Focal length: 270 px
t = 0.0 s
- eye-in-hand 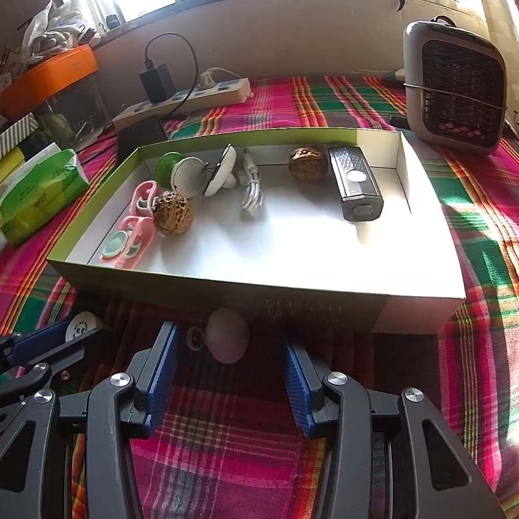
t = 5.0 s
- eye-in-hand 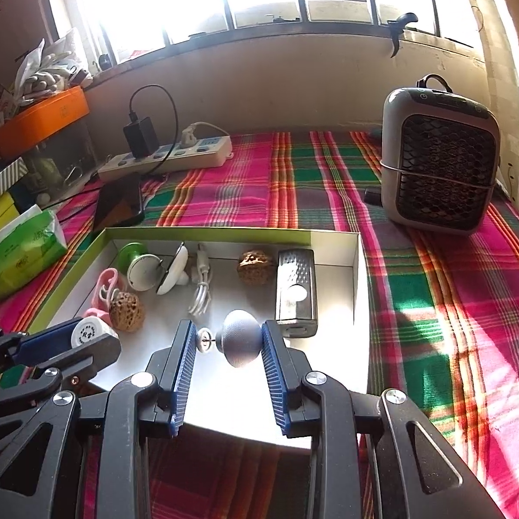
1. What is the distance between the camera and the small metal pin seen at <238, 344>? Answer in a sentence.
The estimated depth of the small metal pin seen at <238, 344> from the camera is 4.2 inches.
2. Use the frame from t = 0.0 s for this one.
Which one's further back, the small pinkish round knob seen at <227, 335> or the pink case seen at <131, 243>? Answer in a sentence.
Of the small pinkish round knob seen at <227, 335> and the pink case seen at <131, 243>, the more remote from the camera is the pink case.
